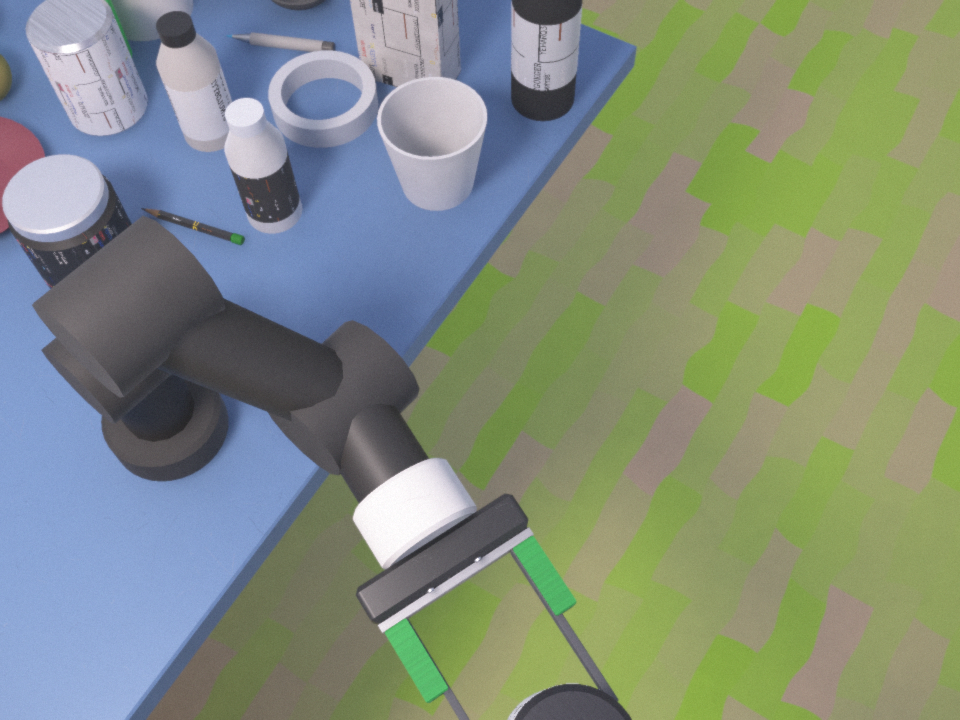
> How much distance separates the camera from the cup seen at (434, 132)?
~926 millimeters.
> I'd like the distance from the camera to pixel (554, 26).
~869 millimeters.
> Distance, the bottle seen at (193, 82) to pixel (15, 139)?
~198 millimeters.
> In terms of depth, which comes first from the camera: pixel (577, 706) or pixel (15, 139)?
Pixel (577, 706).
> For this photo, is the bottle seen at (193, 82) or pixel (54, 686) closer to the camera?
Pixel (54, 686).
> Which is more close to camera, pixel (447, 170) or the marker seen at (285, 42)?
Pixel (447, 170).
